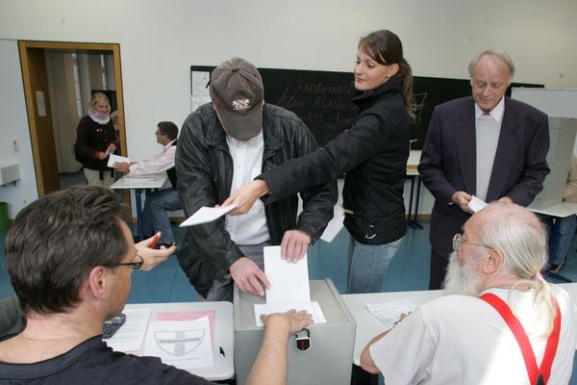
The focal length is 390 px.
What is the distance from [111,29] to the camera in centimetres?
450

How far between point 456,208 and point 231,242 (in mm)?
1225

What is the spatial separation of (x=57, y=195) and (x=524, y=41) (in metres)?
6.27

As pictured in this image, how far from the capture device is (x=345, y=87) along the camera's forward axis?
5055mm

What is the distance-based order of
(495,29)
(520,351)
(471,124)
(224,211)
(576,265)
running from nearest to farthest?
(520,351) < (224,211) < (471,124) < (576,265) < (495,29)

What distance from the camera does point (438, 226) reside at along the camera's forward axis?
2109 mm

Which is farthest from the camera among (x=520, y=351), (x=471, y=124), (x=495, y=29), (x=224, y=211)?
(x=495, y=29)

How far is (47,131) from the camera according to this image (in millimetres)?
5051

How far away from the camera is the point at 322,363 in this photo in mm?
1193

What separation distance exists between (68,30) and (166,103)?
1.30 metres

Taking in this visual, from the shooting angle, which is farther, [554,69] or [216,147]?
[554,69]

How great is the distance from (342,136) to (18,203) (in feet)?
16.2

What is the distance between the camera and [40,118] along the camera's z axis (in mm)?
4828

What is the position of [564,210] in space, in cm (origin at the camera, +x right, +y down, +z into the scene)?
(262, 17, 372)

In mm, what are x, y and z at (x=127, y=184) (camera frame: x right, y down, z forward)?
(-1731, -88, 4199)

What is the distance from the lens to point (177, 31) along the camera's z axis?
4621 millimetres

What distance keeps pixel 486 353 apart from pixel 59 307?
36.5 inches

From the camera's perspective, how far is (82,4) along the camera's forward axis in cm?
438

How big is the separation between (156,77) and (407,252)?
3609 millimetres

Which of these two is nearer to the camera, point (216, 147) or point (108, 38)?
point (216, 147)

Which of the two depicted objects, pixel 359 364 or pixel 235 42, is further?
pixel 235 42

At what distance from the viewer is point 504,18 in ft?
17.3

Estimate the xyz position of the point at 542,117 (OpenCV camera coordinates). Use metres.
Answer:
(1.29, -0.38, 1.99)
